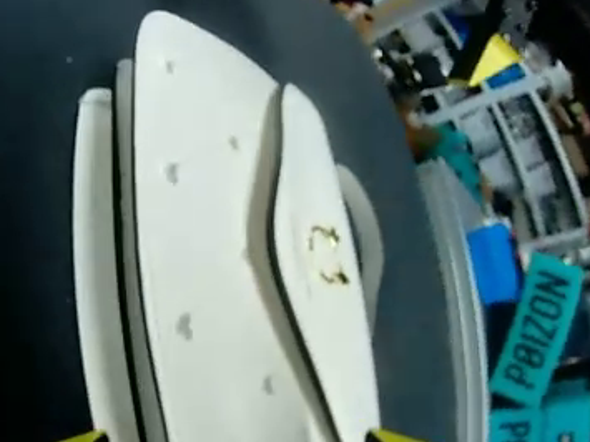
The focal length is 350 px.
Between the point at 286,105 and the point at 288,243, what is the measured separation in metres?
0.076

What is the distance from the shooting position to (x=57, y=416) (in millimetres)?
90

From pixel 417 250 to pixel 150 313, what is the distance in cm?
40.4

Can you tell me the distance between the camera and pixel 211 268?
0.335 ft

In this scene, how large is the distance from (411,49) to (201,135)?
3564 mm

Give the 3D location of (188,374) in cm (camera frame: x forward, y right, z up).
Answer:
(8.3, -2.8, -4.0)

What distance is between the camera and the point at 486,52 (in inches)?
5.87

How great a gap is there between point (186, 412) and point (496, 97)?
3022mm

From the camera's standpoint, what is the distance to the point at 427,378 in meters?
0.359

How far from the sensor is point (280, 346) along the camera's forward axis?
0.115m

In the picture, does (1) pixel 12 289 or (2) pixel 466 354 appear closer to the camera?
(1) pixel 12 289

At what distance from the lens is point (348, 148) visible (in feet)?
1.176

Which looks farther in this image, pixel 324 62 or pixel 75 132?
pixel 324 62

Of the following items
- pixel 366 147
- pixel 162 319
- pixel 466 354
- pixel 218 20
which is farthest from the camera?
pixel 466 354

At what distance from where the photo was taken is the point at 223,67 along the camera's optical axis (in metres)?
0.140

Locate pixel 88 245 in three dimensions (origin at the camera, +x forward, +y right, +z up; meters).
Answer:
(0.123, -0.081, -0.006)

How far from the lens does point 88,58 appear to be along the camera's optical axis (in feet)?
0.512

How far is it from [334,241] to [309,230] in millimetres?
21

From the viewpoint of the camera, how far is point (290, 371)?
4.50 inches

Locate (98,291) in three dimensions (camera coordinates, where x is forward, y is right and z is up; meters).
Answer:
(0.120, -0.076, -0.025)

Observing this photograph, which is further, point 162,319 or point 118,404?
point 118,404

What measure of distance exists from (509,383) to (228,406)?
865 millimetres

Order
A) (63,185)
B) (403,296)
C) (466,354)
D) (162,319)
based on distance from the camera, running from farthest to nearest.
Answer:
(466,354) > (403,296) > (63,185) > (162,319)
